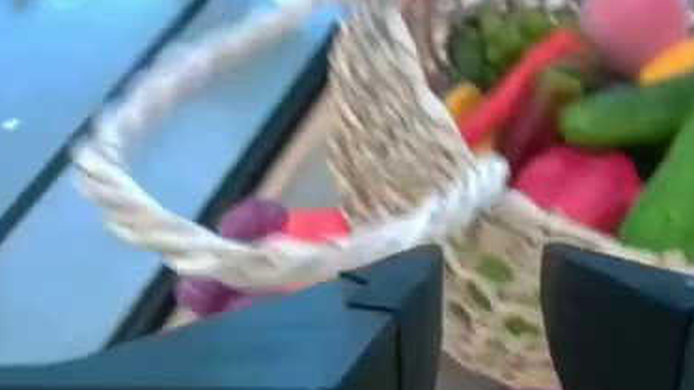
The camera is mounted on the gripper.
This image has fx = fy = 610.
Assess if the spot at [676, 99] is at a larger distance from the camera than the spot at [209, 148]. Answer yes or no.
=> no
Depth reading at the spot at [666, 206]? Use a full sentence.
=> The camera sees the spot at [666, 206] at a depth of 0.28 meters.
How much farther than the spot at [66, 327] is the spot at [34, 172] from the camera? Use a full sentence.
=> From the viewpoint, the spot at [34, 172] is farther than the spot at [66, 327] by approximately 0.27 meters.
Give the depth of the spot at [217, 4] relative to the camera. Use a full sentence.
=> The camera is separated from the spot at [217, 4] by 1.91 meters.
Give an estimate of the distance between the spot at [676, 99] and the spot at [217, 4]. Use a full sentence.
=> Taking depth into account, the spot at [676, 99] and the spot at [217, 4] are 1.78 meters apart.
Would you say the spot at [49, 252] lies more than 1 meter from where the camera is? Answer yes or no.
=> yes
